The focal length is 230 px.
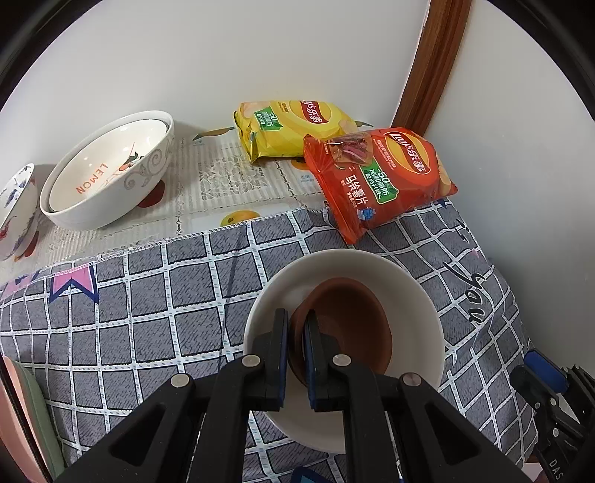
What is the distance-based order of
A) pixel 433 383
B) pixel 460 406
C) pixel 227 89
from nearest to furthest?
pixel 433 383, pixel 460 406, pixel 227 89

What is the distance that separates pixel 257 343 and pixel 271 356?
12 mm

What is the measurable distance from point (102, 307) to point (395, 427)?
0.233 meters

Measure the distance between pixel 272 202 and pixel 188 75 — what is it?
0.788 feet

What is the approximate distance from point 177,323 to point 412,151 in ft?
0.965

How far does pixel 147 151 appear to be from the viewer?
24.3 centimetres

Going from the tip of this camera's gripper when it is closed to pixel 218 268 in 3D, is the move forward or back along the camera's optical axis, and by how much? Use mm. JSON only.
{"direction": "forward", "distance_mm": 55}

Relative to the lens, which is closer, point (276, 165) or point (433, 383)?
point (433, 383)

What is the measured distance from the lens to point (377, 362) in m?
0.128

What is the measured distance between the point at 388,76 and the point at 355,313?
453mm

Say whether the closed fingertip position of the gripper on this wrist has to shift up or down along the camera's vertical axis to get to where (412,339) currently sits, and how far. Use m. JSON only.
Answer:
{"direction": "down", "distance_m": 0.021}

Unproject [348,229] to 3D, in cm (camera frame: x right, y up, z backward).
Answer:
(4.8, 2.5, -19.6)

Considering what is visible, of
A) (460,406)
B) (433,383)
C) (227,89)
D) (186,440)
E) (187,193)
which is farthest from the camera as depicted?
(227,89)

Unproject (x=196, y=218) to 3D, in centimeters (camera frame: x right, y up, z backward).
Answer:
(-9.4, 3.9, -20.6)

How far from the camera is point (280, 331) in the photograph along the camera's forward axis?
0.099 meters

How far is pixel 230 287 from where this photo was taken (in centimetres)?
18.1

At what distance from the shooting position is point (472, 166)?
31.3 centimetres

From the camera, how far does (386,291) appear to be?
0.150 meters

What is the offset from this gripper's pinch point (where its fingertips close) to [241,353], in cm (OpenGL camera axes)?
(-3.9, -3.6, -2.7)

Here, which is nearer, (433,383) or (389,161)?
(433,383)

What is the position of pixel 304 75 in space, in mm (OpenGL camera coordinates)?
(16, 298, -287)

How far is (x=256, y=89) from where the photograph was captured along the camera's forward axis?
0.285 m

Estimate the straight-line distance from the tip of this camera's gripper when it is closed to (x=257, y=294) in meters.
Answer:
0.060

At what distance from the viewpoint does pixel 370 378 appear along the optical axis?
6.8 cm

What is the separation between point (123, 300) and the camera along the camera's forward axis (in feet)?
0.526

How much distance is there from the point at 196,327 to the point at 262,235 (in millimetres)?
97

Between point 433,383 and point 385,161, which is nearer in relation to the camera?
point 433,383
